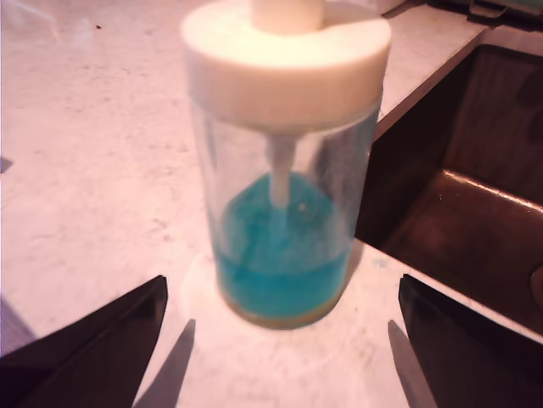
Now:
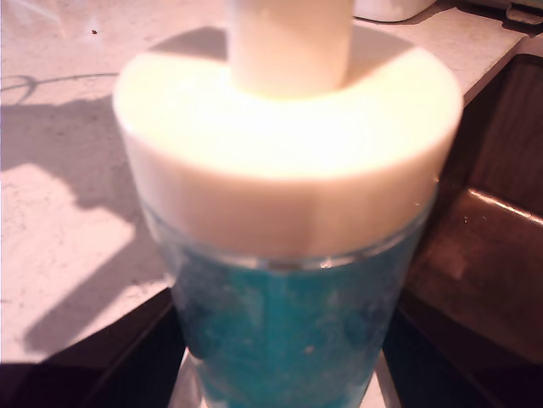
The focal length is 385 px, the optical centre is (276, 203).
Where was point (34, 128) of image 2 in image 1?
[54, 107]
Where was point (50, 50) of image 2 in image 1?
[59, 43]
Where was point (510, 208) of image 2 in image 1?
[481, 186]
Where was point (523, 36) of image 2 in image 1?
[485, 28]
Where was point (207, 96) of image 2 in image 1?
[230, 30]
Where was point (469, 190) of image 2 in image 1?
[444, 171]
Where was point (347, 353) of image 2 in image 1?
[322, 213]
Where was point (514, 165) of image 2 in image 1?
[482, 146]
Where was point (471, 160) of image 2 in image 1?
[444, 142]
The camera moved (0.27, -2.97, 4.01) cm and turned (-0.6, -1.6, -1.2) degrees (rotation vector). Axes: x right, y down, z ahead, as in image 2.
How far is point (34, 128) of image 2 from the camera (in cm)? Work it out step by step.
In image 1: (54, 107)
Lens distortion: small
Without the rotation = (54, 107) rotated by (0.6, 1.6, 1.2) degrees = (70, 100)
Disparity in x = 70 - 34 = 36 px
Pixels from centre = 70 - 276 = -206 px
Depth = (focal length * move right - pixels from centre * move ahead) / disparity = (385 * 0.27 - (-206) * 4.01) / 36 = (103.95 - (-826.06)) / 36 = 930.01 / 36 = 25.8 cm
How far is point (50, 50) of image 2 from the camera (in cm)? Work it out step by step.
In image 1: (59, 43)
Lens distortion: small
Without the rotation = (59, 43) rotated by (0.6, 1.6, 1.2) degrees = (75, 36)
Disparity in x = 75 - 50 = 25 px
Pixels from centre = 75 - 276 = -201 px
Depth = (focal length * move right - pixels from centre * move ahead) / disparity = (385 * 0.27 - (-201) * 4.01) / 25 = (103.95 - (-806.01)) / 25 = 909.96 / 25 = 36.4 cm
